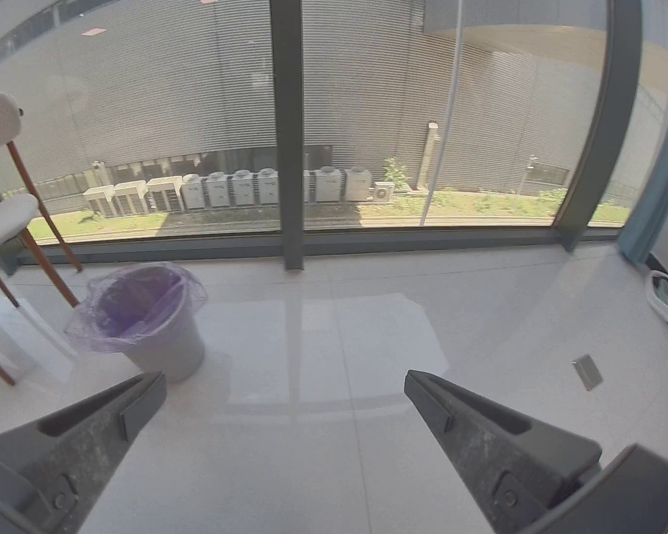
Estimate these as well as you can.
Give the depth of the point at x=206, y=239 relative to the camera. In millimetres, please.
Approximately 890 mm
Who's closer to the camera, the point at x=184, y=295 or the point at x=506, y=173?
The point at x=184, y=295
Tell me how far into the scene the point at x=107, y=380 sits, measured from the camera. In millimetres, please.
Approximately 478 mm
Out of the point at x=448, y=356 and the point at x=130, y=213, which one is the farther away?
The point at x=130, y=213
